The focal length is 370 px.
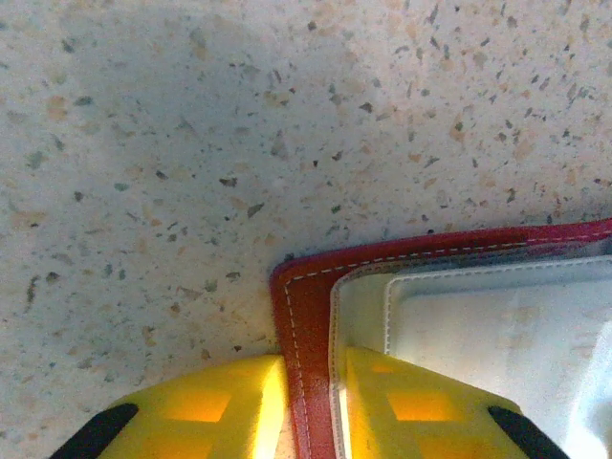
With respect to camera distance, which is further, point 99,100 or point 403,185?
point 403,185

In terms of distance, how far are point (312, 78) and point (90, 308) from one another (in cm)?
6.1

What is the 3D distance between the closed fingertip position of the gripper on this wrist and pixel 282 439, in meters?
0.022

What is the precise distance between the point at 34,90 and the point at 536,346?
123mm

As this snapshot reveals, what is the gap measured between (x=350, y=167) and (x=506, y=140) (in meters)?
0.040

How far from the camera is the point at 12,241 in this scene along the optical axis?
6.3 centimetres

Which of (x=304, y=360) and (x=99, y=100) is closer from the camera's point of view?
(x=99, y=100)

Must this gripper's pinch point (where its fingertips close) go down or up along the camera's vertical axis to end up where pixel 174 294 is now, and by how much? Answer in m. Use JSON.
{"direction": "up", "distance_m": 0.021}

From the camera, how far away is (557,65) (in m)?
0.085

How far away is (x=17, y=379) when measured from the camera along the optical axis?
0.071 metres

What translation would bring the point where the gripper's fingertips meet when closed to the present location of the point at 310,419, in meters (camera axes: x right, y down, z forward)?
(0.000, 0.014, 0.000)

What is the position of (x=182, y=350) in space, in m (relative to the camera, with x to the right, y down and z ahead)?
(-0.027, 0.026, 0.080)

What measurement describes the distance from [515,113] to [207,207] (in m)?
0.073

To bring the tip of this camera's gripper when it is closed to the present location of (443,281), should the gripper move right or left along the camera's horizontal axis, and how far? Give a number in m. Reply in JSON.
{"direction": "right", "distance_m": 0.030}

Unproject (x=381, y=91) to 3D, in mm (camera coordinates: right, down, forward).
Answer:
(15, -27, 74)

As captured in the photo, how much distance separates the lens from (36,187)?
61mm

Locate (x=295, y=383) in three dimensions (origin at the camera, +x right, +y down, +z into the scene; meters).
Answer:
(-0.002, 0.037, 0.088)

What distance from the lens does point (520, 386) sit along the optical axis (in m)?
0.102

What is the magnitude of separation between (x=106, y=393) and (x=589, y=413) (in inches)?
5.42

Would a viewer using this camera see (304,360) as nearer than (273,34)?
No

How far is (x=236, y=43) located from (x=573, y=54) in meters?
0.077

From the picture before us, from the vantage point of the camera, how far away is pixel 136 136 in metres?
0.063

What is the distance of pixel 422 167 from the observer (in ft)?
0.272

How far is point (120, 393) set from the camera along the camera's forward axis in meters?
0.079

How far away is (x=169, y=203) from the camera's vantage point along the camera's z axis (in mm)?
69
